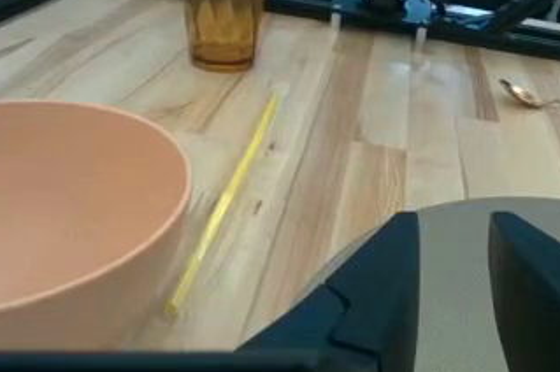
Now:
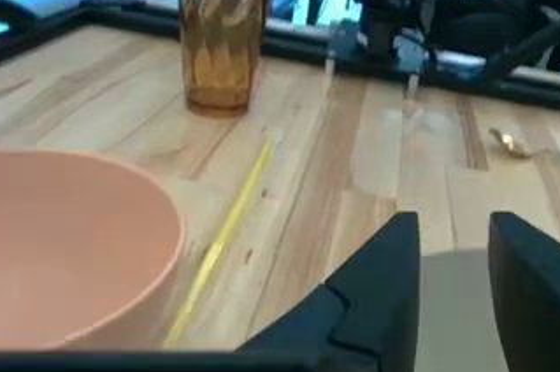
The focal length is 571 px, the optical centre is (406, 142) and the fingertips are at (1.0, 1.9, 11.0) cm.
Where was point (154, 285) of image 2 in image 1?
[158, 234]
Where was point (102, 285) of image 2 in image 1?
[111, 237]
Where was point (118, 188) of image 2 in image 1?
[125, 140]
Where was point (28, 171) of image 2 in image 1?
[36, 123]
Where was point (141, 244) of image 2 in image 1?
[145, 194]
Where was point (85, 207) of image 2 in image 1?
[91, 158]
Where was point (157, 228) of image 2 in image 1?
[162, 179]
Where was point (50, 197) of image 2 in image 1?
[56, 148]
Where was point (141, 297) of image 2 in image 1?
[144, 246]
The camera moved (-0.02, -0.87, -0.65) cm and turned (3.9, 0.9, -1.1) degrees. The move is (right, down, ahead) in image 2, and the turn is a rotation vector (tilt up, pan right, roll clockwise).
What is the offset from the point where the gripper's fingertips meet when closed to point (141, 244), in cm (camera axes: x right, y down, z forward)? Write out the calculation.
Match in image 1: (145, 194)
Lens distortion: small
Without the rotation = (145, 194) rotated by (-3.9, -0.9, 1.1) degrees = (131, 229)
Shift in y = 229 - 244 = -15 px
Pixels from centre = 229 - 142 = 87 px
Depth = (focal length * move down - pixels from centre * move ahead) / shift = (571 * (-0.87) - 87 * (-0.65)) / (-15) = (-496.77 - (-56.55)) / (-15) = -440.22 / (-15) = 29.3 cm
Right of the camera = (x - centre x) * depth / focal length = (141 - 406) * 29.3 / 571 = -13.6 cm
Down from the camera = (y - centre y) * depth / focal length = (244 - 142) * 29.3 / 571 = 5.2 cm
From the fingertips = (right, down, depth) - fingertips = (-13.6, 5.2, 29.3) - (1.0, 1.9, 11.0) = (-14.6, 3.3, 18.3) cm
Between the fingers? no
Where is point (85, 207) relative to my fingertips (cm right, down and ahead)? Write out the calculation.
Match in image 1: (91, 158)
Lens distortion: small
Without the rotation = (91, 158) rotated by (-3.9, -0.9, 1.1) degrees = (77, 191)
Shift in y = 191 - 207 = -16 px
Pixels from centre = 191 - 142 = 49 px
Depth = (focal length * move down - pixels from centre * move ahead) / shift = (571 * (-0.87) - 49 * (-0.65)) / (-16) = (-496.77 - (-31.85)) / (-16) = -464.92 / (-16) = 29.1 cm
Right of the camera = (x - centre x) * depth / focal length = (85 - 406) * 29.1 / 571 = -16.4 cm
Down from the camera = (y - centre y) * depth / focal length = (207 - 142) * 29.1 / 571 = 3.3 cm
From the fingertips = (right, down, depth) - fingertips = (-16.4, 3.3, 29.1) - (1.0, 1.9, 11.0) = (-17.4, 1.4, 18.1) cm
Between the fingers? no
